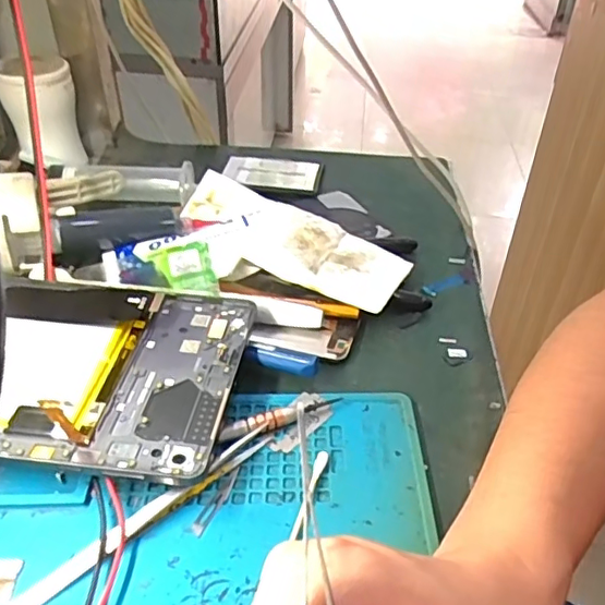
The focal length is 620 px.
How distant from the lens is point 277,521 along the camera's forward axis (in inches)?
10.89

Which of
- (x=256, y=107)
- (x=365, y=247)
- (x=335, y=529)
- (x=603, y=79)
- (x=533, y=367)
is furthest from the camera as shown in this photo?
(x=256, y=107)

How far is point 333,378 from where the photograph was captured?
349 mm

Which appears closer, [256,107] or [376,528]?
[376,528]

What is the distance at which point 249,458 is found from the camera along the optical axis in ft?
1.00

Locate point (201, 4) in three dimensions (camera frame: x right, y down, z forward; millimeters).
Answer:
(-167, -494, 1096)

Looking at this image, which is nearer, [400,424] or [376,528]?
[376,528]

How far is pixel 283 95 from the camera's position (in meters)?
2.24

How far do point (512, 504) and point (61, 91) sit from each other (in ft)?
1.46

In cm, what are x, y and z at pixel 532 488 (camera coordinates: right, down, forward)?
(8.8, 7.2, 22.8)

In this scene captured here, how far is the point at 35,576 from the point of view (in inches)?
10.06

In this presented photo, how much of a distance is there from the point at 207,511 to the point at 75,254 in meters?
0.22

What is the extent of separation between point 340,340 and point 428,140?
1956 millimetres

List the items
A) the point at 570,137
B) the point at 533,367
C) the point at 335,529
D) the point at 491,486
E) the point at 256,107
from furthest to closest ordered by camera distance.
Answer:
the point at 256,107
the point at 570,137
the point at 533,367
the point at 335,529
the point at 491,486

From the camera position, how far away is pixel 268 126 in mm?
2329

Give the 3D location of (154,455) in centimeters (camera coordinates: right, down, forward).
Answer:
(-6.9, 7.1, 28.7)

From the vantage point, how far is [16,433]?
0.30 m

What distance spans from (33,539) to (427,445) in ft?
0.62

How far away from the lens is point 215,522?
0.28 m

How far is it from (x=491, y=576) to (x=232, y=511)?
0.431 ft

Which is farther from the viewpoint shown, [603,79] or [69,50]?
[603,79]

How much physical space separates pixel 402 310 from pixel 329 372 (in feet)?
0.24

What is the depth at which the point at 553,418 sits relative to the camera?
0.26 meters
